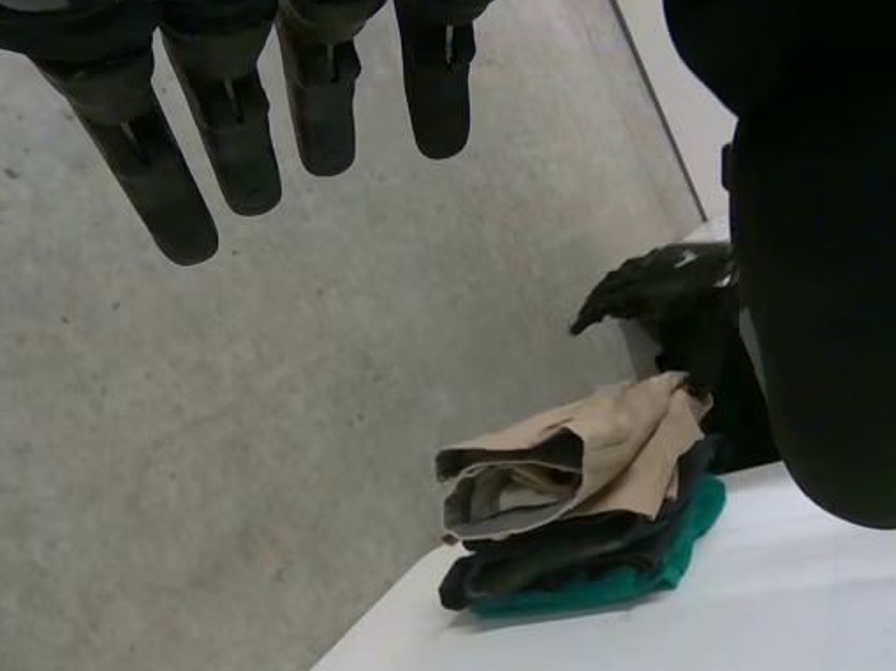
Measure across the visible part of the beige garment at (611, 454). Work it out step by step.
Real size ≈ 22.1 cm
Edge pixels: (453, 491), (702, 434)
Size in the image = √((702 − 453)² + (491 − 434)²) = 255 px
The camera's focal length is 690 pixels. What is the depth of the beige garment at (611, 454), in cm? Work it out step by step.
Distance = focal length × real size ÷ size in the image = 690 × 22.1 ÷ 255 = 59.8 cm
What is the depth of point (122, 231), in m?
0.741
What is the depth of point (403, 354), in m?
1.045
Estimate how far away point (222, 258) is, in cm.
83.5
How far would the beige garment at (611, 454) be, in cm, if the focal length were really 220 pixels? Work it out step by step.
Distance = focal length × real size ÷ size in the image = 220 × 22.1 ÷ 255 = 19.1 cm
